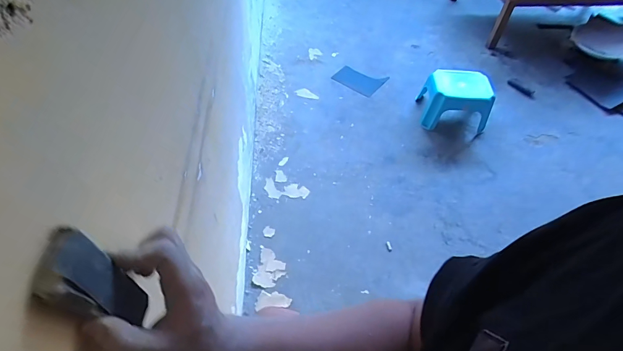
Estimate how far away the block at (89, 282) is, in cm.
26.2
